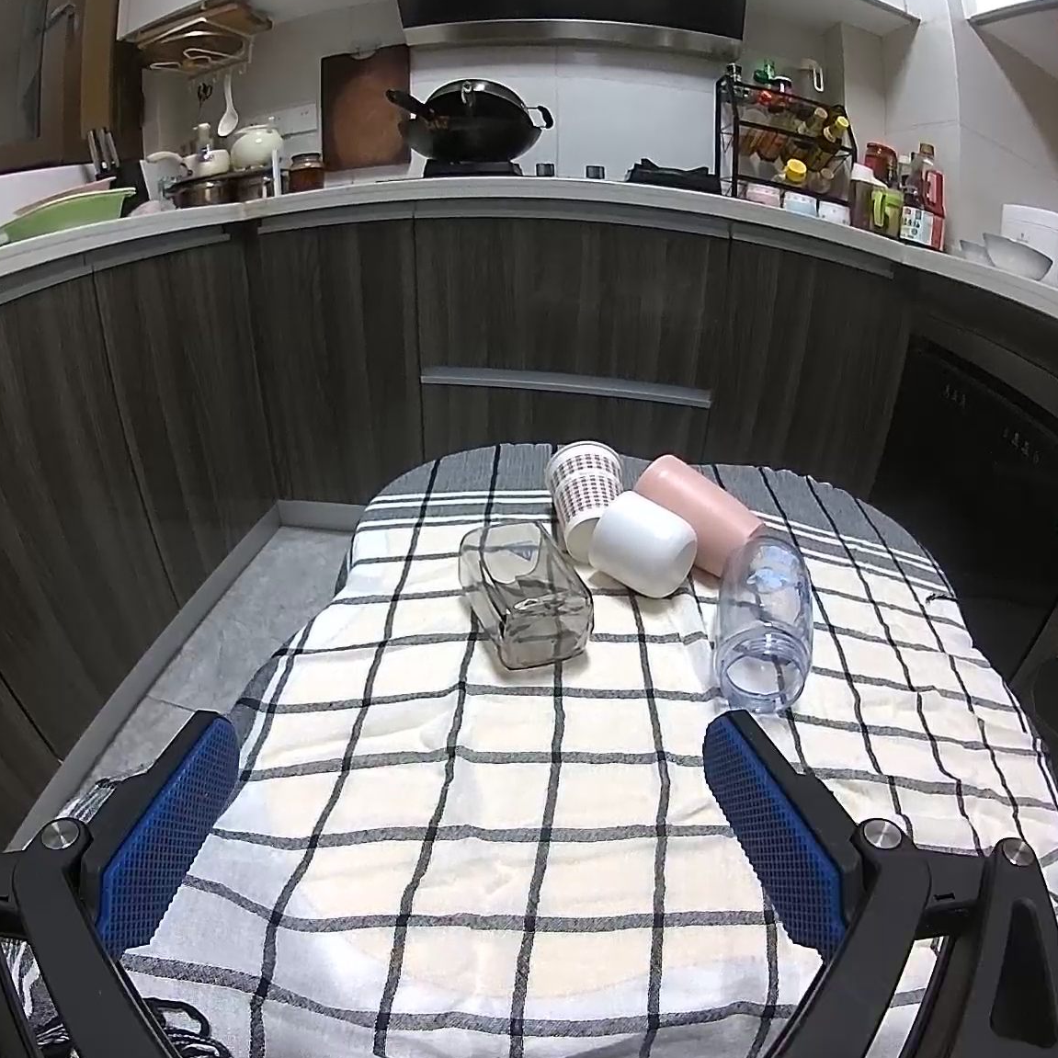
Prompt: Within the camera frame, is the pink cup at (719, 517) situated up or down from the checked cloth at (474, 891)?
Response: up

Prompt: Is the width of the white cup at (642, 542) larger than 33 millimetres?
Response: yes

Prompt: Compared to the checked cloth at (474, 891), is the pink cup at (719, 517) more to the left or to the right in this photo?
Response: right

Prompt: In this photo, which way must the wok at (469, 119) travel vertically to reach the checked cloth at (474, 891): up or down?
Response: down

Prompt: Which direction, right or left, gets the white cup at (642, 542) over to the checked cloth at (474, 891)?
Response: left

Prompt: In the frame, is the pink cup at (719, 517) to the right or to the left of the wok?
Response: right

